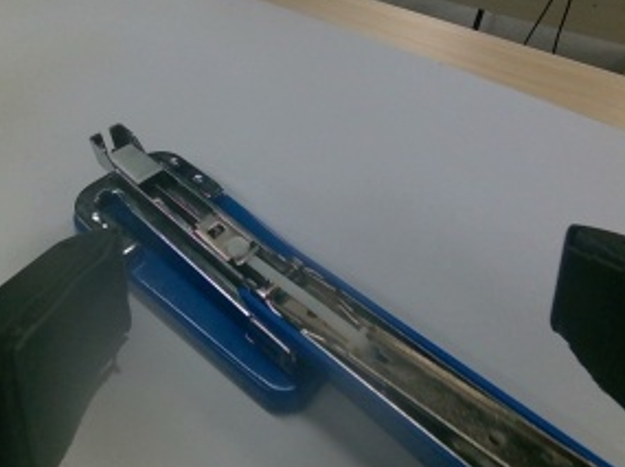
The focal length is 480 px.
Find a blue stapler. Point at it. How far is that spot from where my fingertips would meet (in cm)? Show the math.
Where the fingertips would meet: at (335, 242), depth: about 11.2 cm
Blue stapler: at (290, 329), depth: about 14.5 cm
Ahead = object depth - fingertip depth = 14.5 - 11.2 = 3.3 cm
Right of the fingertips: about -1.1 cm
Down from the fingertips: about 2.9 cm
Straight-line distance = sqrt(ahead^2 + right^2 + down^2) = sqrt(3.3^2 + (-1.1)^2 + 2.9^2) = 4.5 cm
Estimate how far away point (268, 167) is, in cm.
24.0
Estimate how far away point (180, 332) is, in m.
0.177
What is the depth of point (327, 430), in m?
0.151
